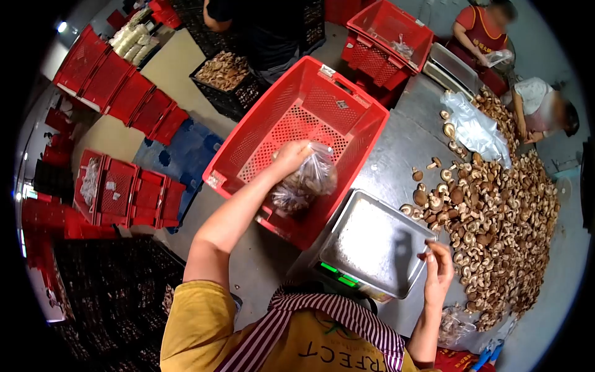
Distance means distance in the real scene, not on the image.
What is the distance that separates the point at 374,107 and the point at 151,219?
1.57m

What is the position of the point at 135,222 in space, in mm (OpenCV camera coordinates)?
(-1145, 248, 883)

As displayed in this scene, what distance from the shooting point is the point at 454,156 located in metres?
0.66

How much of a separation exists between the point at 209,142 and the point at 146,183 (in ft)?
2.33

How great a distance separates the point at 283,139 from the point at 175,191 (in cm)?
113.5

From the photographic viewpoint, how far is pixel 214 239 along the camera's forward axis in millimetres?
324

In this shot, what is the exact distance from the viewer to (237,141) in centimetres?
64.0

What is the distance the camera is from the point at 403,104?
0.71 m

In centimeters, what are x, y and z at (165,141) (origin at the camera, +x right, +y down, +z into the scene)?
(-142.9, -45.4, 153.3)

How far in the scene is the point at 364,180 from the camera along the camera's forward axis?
2.192 ft

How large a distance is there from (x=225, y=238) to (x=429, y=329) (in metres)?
0.48

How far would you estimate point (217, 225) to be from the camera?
0.34 metres

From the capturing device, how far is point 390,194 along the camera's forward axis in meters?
0.65

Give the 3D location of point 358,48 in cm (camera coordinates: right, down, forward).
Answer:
(28.2, -72.7, 78.7)

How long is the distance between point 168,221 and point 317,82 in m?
1.52

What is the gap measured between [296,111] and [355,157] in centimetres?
42.6

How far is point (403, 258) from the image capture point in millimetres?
517

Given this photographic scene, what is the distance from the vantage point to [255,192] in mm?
404
